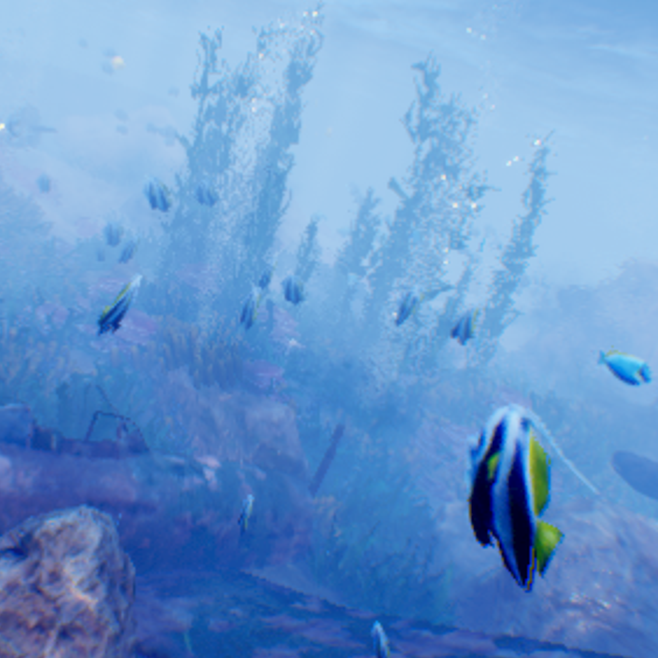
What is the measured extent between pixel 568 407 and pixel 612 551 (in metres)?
11.1

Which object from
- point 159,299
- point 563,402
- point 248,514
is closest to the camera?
point 248,514

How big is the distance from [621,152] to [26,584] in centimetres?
6277

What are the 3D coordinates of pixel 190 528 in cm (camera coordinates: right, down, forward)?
(-169, 232, 882)

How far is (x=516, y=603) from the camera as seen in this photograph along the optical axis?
32.1 ft

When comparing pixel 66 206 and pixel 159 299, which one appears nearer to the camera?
pixel 159 299

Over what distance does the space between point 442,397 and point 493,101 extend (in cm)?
3781

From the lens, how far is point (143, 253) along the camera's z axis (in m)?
24.7

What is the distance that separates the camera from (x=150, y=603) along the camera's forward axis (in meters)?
7.41

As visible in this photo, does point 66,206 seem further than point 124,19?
No

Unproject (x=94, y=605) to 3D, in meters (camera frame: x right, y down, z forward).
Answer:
(-1.65, 1.90, 5.14)

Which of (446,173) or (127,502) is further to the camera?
(446,173)

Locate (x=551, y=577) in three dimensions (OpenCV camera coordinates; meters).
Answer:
(2.58, 2.94, 9.71)

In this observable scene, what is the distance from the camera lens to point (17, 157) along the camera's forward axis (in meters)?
30.3

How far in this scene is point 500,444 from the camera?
2608 millimetres

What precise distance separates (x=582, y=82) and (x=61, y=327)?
32.1 metres

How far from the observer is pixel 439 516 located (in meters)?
13.2

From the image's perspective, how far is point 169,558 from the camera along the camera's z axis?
8.71 metres

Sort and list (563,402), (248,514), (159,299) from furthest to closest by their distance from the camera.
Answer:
(563,402)
(159,299)
(248,514)

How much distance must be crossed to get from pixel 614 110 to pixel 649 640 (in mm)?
39390

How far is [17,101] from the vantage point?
42561 mm

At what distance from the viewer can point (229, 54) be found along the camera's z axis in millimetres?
65360

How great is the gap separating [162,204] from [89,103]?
1503 inches
